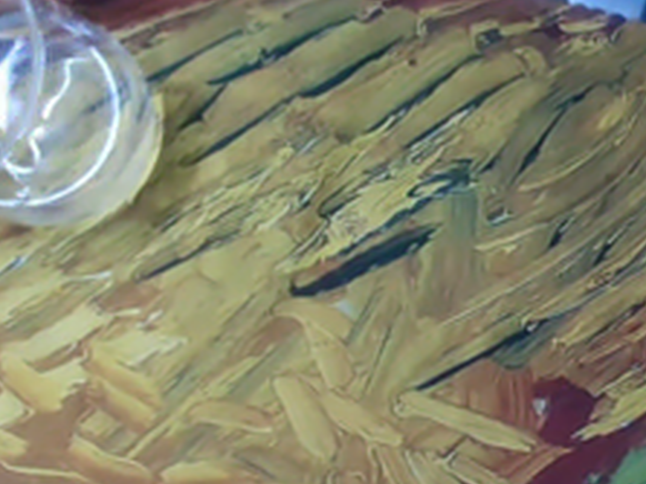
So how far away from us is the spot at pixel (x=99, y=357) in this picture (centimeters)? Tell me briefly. Close to 54.9 centimeters.
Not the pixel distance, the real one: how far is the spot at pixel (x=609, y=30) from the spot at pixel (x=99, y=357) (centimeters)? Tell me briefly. I get 24.3 centimeters.
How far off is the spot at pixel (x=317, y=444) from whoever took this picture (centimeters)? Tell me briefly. Depth: 52.7 centimeters.
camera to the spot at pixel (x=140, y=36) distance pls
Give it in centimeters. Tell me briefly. Looks like 55.6 centimeters.
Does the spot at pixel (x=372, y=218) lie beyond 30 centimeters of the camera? yes
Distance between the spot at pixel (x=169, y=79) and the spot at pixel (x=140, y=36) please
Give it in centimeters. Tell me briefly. Estimated: 2.1 centimeters.
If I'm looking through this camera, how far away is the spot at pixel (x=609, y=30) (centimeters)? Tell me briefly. About 51.5 centimeters.
